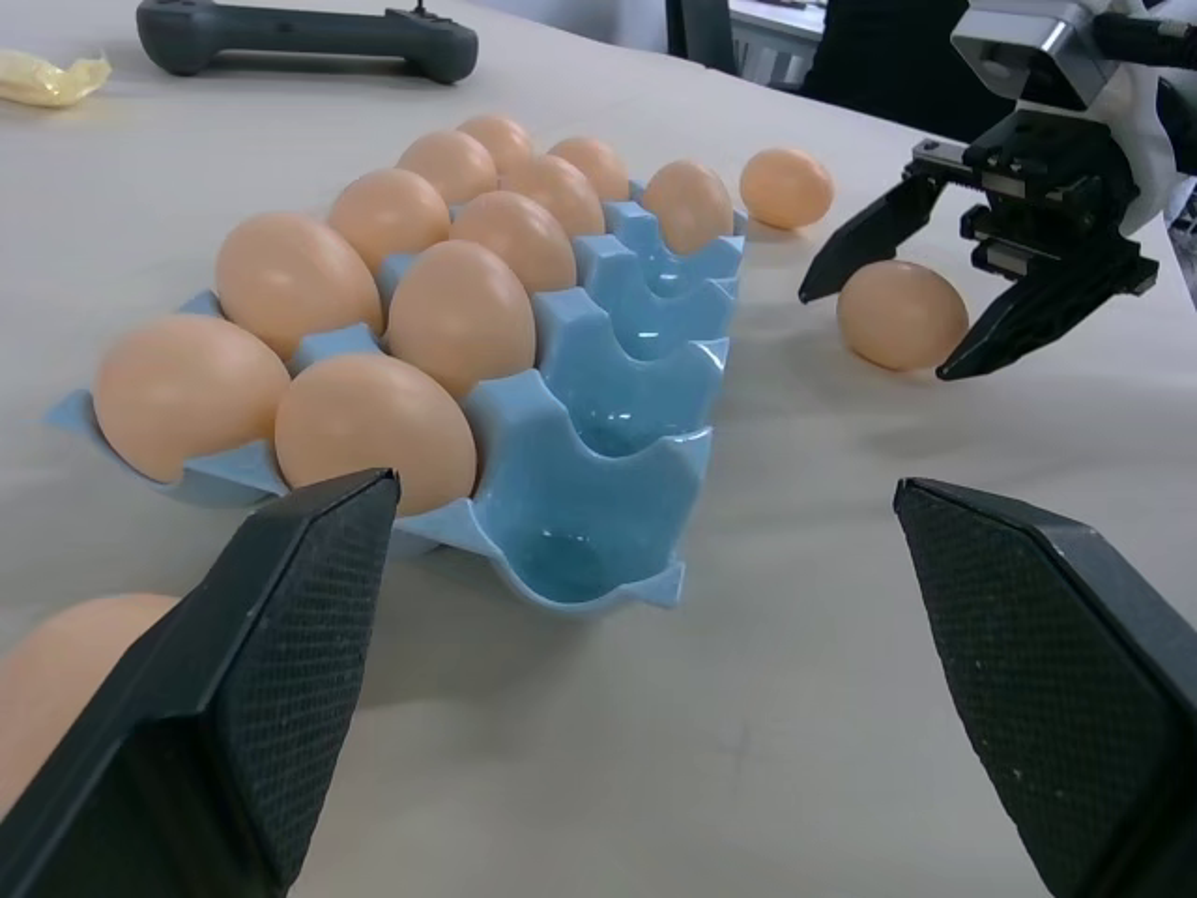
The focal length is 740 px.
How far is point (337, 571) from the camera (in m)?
0.081
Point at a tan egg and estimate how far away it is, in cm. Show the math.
Location: (189, 388)
Edges: (157, 320), (216, 451)
Apparent span = √((216 − 157)² + (451 − 320)²) = 144 px
Real span ≈ 3.1 cm
Depth = focal length × real span ÷ apparent span = 740 × 3.1 ÷ 144 = 15.9 cm
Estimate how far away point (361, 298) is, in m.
0.198
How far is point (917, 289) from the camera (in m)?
0.273
